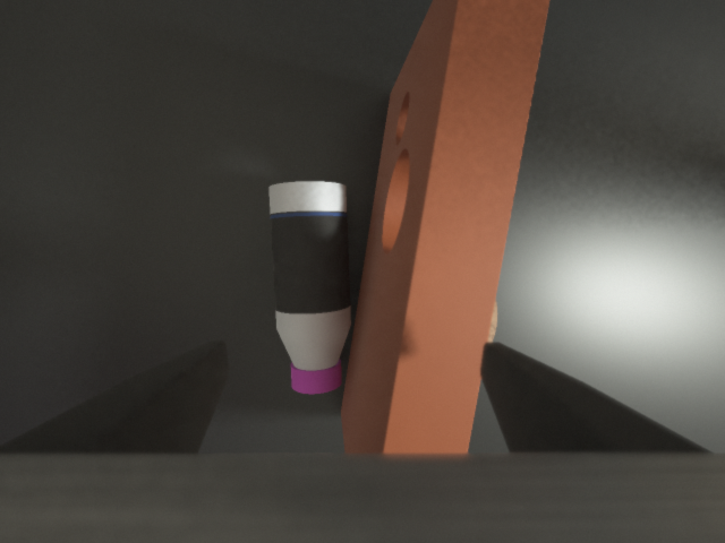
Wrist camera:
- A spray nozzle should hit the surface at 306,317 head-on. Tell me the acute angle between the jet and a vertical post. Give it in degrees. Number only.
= 9
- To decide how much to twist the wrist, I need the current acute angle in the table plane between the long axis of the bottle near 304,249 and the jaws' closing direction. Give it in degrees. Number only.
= 88
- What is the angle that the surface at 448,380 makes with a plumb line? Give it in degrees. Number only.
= 90
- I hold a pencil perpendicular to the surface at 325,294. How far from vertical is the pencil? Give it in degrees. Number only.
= 20
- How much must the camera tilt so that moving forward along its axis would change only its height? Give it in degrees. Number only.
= 8
